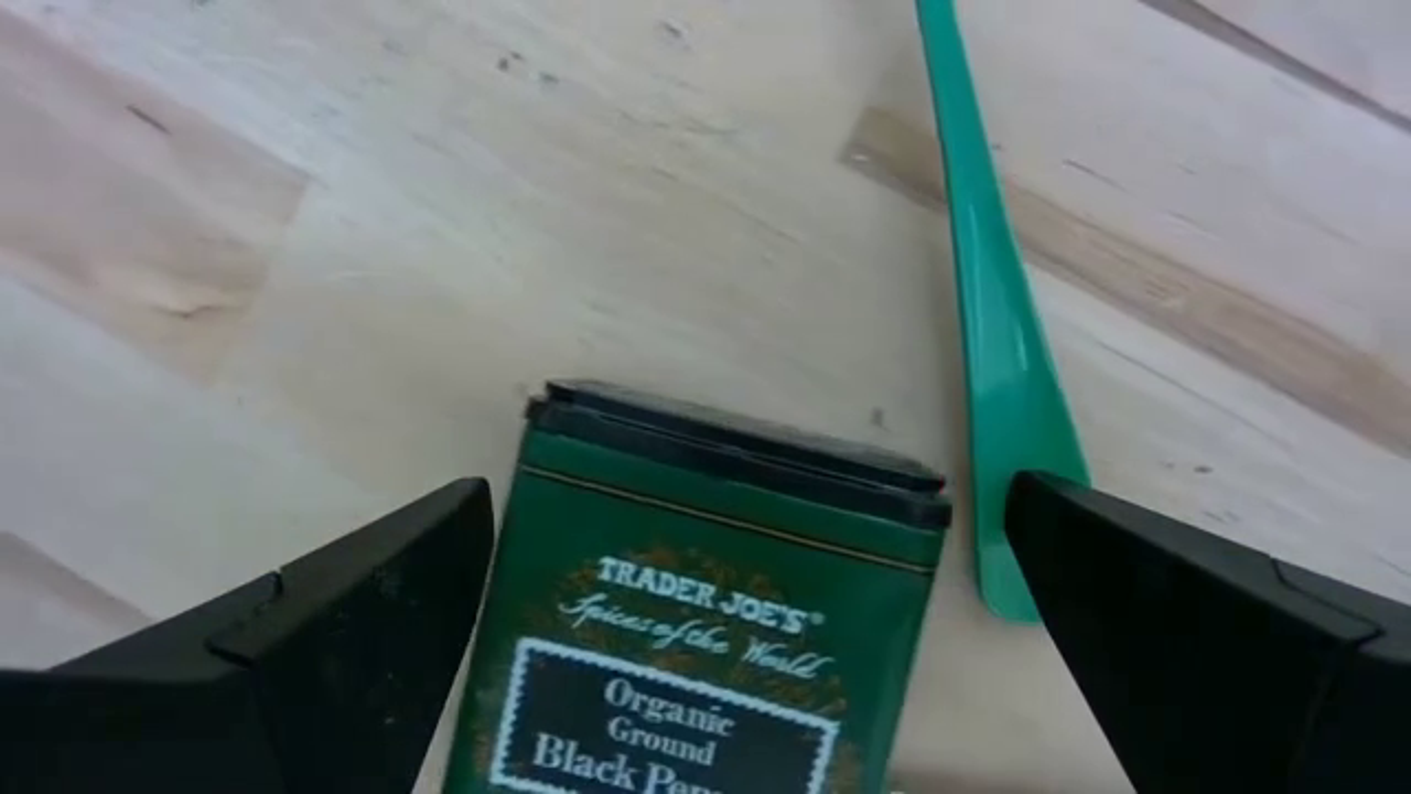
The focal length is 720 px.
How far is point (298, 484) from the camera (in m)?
0.128
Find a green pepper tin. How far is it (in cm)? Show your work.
Location: (695, 607)
Endpoints: (490, 580), (910, 674)
Size in the image = √((910 − 490)² + (674 − 580)²) = 430 px
True size ≈ 5.6 cm
Depth = focal length × true size ÷ size in the image = 720 × 5.6 ÷ 430 = 9.4 cm
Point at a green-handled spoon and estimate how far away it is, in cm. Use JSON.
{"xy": [995, 398], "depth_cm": 11.3}
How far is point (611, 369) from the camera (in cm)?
12.1
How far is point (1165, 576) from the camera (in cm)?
8.2
